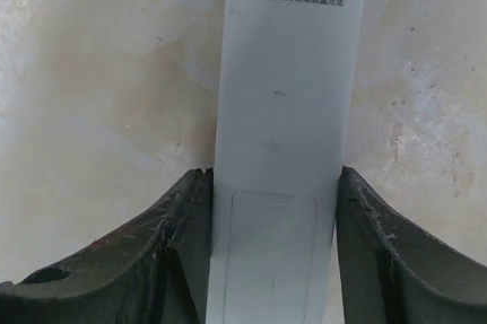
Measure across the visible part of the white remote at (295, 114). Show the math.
True span ~ 3.4 cm
Opposite edges: (218, 107), (347, 120)
Span in the image = sqrt((347 - 218)**2 + (120 - 107)**2) = 130 px
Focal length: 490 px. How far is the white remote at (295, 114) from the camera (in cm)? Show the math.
Depth = focal length * true span / span in the image = 490 * 3.4 / 130 = 12.8 cm
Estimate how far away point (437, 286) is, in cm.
6.6
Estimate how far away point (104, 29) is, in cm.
14.5
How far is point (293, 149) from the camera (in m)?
0.13
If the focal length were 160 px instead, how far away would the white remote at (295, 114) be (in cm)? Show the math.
Depth = focal length * true span / span in the image = 160 * 3.4 / 130 = 4.2 cm
